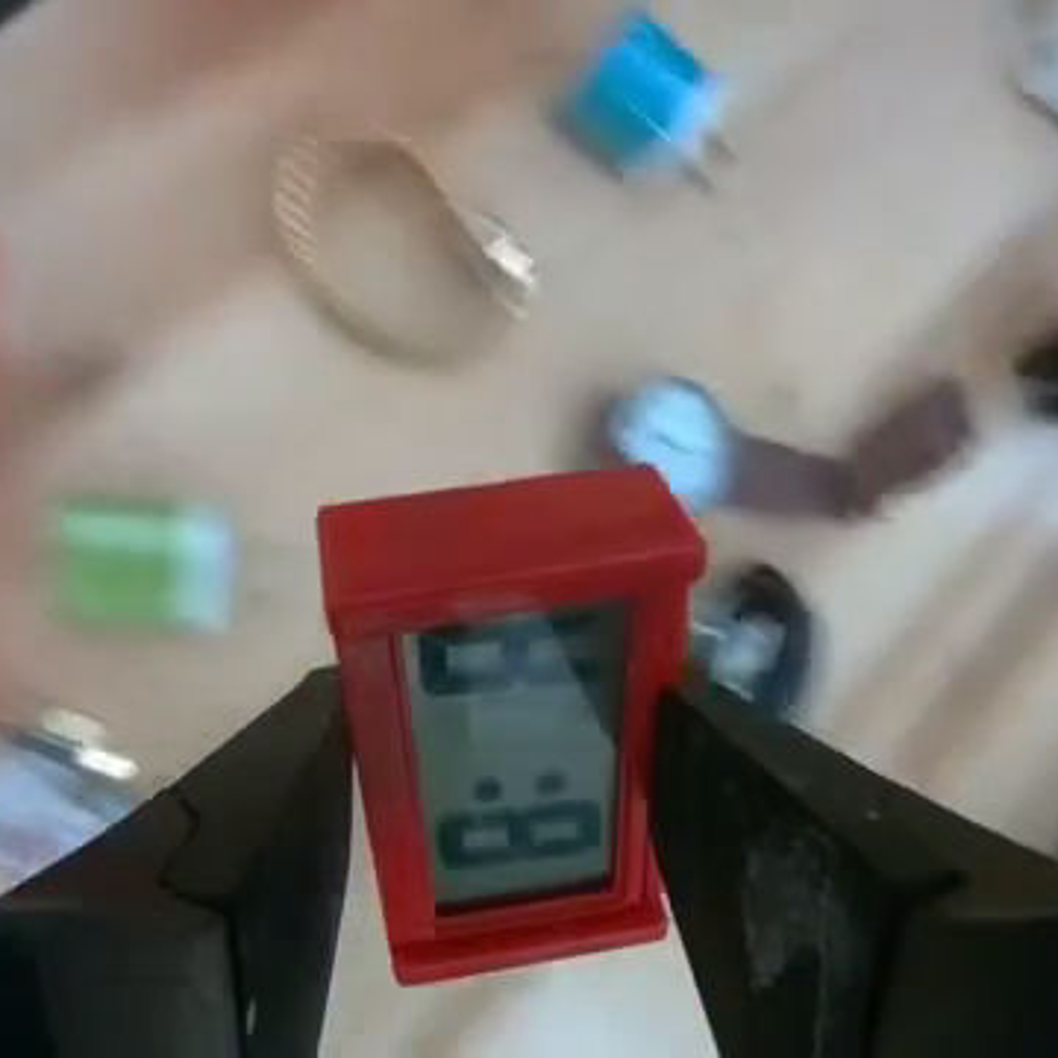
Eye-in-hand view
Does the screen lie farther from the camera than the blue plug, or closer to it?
closer
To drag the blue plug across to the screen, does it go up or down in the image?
down
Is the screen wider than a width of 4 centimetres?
no
